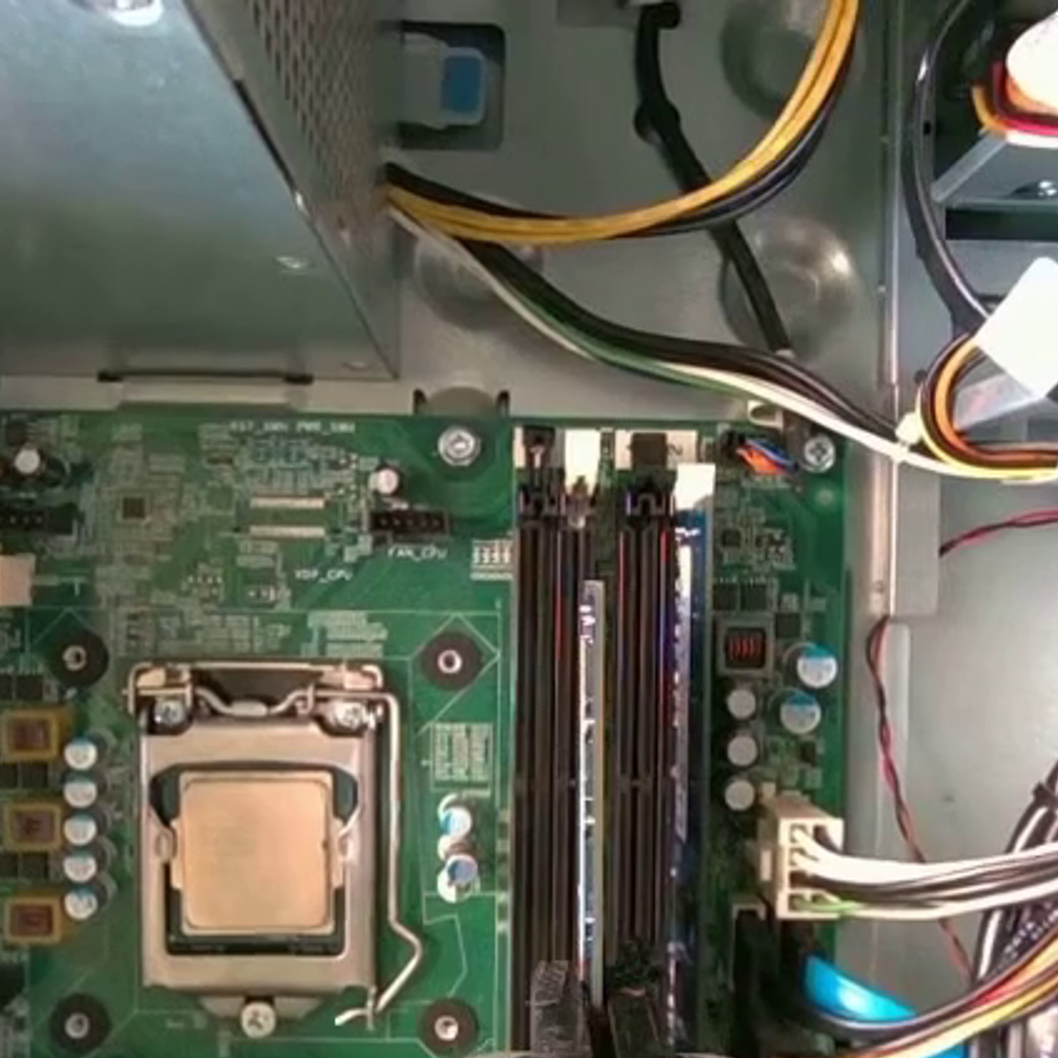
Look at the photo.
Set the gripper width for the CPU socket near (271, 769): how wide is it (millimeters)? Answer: About 47 millimeters.
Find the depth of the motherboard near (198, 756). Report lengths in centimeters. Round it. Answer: About 20 centimeters.
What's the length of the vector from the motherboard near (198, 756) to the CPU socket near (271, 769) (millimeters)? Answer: About 15 millimeters.
